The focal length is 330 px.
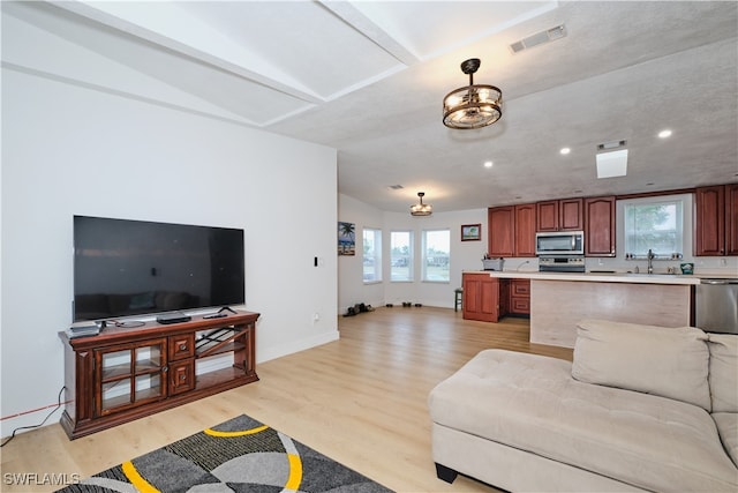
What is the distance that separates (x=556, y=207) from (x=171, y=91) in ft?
23.0

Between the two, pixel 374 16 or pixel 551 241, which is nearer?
pixel 374 16

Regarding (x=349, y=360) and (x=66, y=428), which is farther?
(x=349, y=360)

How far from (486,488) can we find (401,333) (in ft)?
12.2

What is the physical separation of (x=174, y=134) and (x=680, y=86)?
467 centimetres

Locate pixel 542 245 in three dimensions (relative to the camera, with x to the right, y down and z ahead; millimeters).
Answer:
(3676, -24, 7094)

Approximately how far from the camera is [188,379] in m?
2.94

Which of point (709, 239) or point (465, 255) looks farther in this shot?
point (465, 255)

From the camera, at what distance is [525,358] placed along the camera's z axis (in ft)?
8.07

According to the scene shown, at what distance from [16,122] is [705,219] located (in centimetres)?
912

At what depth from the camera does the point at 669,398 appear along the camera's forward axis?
1.86 metres

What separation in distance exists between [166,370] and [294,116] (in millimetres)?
2745

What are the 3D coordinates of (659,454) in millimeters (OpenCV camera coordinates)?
(1173, 839, 1354)

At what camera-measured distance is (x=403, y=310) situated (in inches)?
319

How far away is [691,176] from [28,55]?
8.12 meters

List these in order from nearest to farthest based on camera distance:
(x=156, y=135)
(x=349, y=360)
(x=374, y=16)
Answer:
(x=374, y=16) → (x=156, y=135) → (x=349, y=360)

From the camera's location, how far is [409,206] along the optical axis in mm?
8094

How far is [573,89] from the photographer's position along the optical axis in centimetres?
308

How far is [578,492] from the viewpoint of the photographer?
1.49 metres

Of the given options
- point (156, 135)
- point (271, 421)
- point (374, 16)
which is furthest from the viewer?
point (156, 135)

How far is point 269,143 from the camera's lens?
4137 mm

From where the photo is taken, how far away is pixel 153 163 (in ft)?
10.5

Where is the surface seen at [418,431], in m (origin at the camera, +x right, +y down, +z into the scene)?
(0.36, 1.34, 2.43)
